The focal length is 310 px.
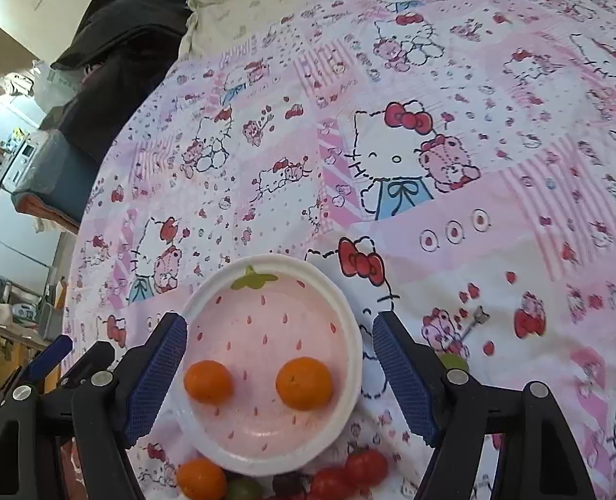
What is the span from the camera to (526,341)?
6.50 inches

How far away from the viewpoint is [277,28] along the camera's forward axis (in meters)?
0.548

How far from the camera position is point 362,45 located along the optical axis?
1.145 feet

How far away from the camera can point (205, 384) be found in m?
0.240

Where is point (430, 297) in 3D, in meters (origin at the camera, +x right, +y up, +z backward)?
(0.090, -0.035, -0.211)

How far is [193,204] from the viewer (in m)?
0.382

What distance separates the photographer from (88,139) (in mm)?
511

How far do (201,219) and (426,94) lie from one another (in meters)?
0.300

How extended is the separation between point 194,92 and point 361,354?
1.974 ft

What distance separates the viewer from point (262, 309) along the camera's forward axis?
0.290 metres

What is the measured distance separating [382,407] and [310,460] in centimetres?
7.5

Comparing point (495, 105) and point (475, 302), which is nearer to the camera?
point (475, 302)

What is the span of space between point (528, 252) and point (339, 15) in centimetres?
49.3

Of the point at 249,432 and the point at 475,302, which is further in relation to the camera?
the point at 249,432

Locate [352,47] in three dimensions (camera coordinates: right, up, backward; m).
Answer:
(0.068, 0.279, -0.356)

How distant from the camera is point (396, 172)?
0.852 ft

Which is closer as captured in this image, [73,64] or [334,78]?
[334,78]

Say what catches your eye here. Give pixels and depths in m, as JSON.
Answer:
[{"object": "bedspread", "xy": [466, 80], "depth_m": 0.256}, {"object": "white plate", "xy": [354, 354], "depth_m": 0.212}, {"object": "green round fruit", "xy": [245, 491], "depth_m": 0.195}]
